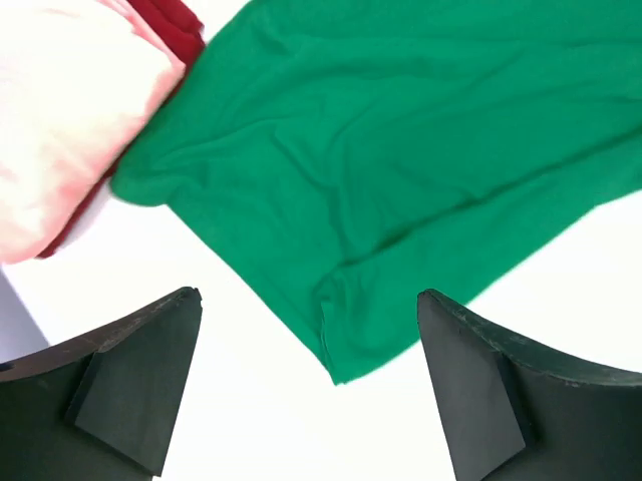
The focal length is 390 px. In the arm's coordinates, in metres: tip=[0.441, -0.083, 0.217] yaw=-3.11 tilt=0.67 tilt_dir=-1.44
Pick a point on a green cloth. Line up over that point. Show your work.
Green cloth: pixel (366, 152)
Going straight down, the gripper lands at: (336, 211)
Gap right in the picture ≈ 0.027 m
Gap up in the picture ≈ 0.051 m
Picture right, in the arm's axes = (cos(yaw), sin(yaw)) = (cos(-3.11), sin(-3.11)) = (-1.000, -0.032)
Picture up, in the arm's axes = (-sin(yaw), cos(yaw)) = (0.032, -1.000)
Move = gap right × picture right + gap up × picture up = 0.027 × (-1.000, -0.032) + 0.051 × (0.032, -1.000) = (-0.025, -0.052) m
Goal = tip + move = (0.441, -0.083) + (-0.025, -0.052) = (0.416, -0.135) m
Length of the move = √((-0.025)² + (-0.052)²) = 0.058 m
Lined up before moving (within 0.02 m)? 0.058 ≥ 0.02, so no
